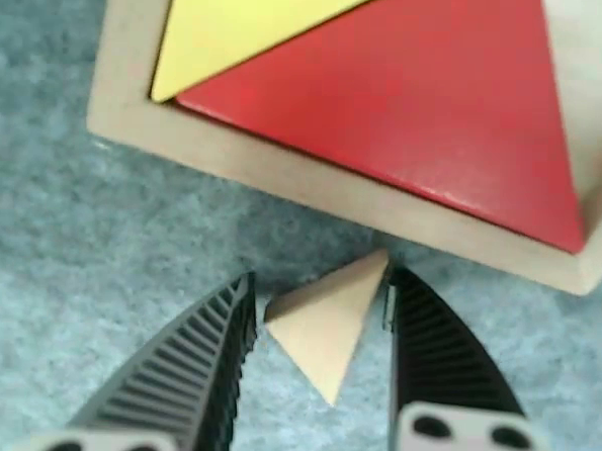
[request] Is the small beige wooden triangle at <324, 327> or is the surface at <553, 81> the farther one from the camera?
[reply] I'd go with the small beige wooden triangle at <324, 327>.
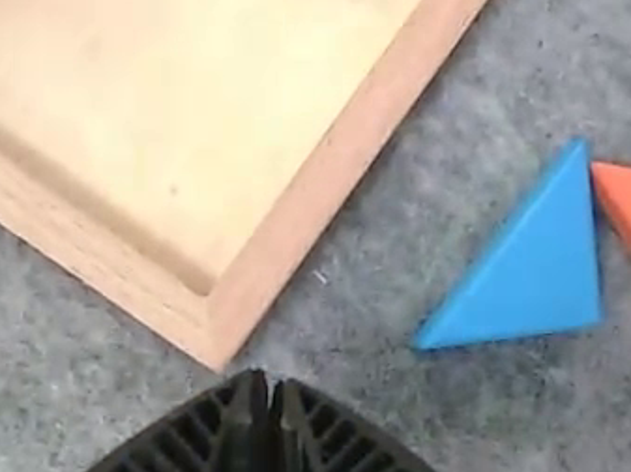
[request] Is the surface at <221, 441> or is the surface at <542, 332> the farther one from the camera?
[reply] I'd go with the surface at <542, 332>.
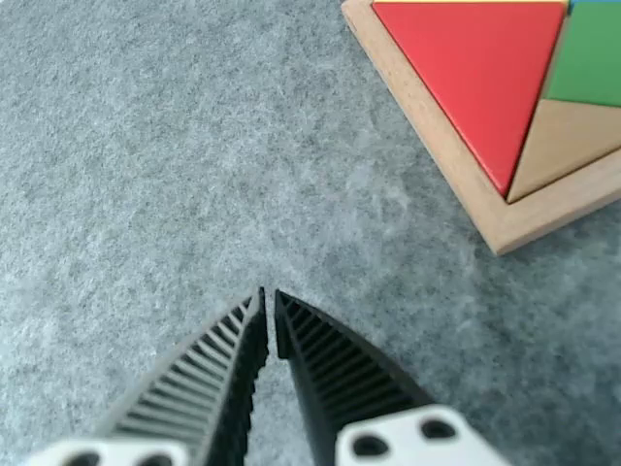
[request] Is the surface at <588, 369> or is the surface at <20, 426> the farther one from the camera?
[reply] I'd go with the surface at <20, 426>.
